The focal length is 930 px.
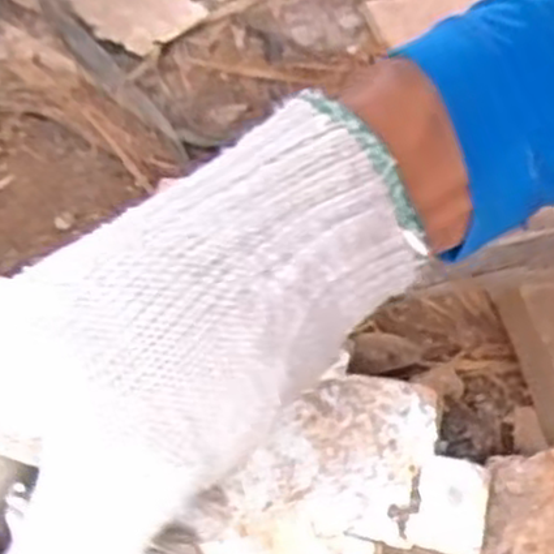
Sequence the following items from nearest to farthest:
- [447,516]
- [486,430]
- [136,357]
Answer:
1. [136,357]
2. [447,516]
3. [486,430]

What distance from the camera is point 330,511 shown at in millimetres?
334

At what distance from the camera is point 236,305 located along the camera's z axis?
0.674ft

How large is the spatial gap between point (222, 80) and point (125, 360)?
1.456 feet

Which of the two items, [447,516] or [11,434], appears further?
[447,516]

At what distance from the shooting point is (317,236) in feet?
0.71

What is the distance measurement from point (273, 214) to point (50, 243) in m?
0.33

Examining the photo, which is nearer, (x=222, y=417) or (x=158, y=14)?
(x=222, y=417)

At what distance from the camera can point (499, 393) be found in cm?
43.2

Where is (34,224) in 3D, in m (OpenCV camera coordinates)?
(-0.133, -0.028, 0.522)

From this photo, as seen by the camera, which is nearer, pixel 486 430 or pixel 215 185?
pixel 215 185

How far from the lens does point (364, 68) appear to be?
63.1cm

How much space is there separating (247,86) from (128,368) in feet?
1.44

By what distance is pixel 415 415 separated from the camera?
0.36m

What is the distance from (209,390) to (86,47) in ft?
1.52

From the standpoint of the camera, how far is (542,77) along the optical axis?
0.25m

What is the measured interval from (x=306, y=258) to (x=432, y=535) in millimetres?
156

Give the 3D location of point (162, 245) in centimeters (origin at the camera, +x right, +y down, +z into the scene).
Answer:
(-2.5, -0.7, 20.8)

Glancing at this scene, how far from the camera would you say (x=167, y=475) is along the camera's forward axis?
0.20 metres

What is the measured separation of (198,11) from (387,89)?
449mm

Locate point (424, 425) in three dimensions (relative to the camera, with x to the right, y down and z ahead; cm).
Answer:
(5.8, 5.8, 35.9)

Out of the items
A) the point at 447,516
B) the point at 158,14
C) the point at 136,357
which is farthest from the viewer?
the point at 158,14

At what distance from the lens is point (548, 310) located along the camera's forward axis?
0.42 metres
